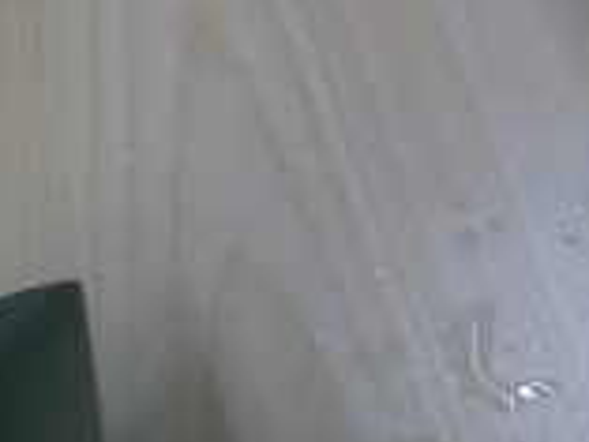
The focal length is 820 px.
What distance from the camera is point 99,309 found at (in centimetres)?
11.0

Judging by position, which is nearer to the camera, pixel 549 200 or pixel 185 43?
pixel 549 200

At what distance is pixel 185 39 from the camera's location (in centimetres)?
13.0

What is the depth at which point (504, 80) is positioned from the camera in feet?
0.390

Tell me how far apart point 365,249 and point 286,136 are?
0.022m

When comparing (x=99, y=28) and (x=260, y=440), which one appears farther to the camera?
(x=99, y=28)

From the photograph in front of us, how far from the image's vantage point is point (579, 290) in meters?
0.101

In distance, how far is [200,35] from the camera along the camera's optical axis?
0.131m

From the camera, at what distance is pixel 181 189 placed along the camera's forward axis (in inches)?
4.61

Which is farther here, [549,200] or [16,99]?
[16,99]

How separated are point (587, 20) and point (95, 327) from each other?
8.5 cm

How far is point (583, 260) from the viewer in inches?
4.06

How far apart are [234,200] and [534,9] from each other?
5.5 centimetres

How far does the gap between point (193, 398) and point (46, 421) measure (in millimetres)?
24

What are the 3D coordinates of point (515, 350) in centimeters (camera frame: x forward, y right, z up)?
(9.8, 2.8, -1.6)

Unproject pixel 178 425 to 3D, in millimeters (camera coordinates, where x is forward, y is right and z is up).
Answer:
(100, -14, -25)

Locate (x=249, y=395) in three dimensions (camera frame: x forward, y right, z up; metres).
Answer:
(0.101, -0.005, -0.021)

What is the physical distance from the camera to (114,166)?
12.1 cm

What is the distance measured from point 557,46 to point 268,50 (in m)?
0.044

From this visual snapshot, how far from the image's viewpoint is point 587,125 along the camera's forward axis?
11.3 centimetres

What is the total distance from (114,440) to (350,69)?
2.44 inches
